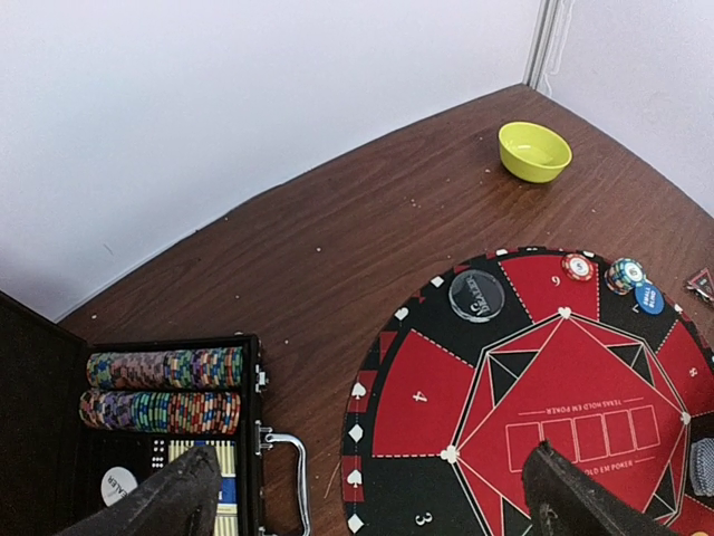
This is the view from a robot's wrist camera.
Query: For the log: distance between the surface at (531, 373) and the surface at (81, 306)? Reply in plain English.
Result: The real-world distance between the surface at (531, 373) and the surface at (81, 306) is approximately 55.4 cm.
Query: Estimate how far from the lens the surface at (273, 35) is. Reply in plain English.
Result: From the lens, the surface at (273, 35) is about 36.2 cm away.
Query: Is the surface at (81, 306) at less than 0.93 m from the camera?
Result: Yes.
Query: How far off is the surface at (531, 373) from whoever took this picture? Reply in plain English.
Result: The range from the camera to the surface at (531, 373) is 35.0 cm.
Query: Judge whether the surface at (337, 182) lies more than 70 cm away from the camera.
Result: No.
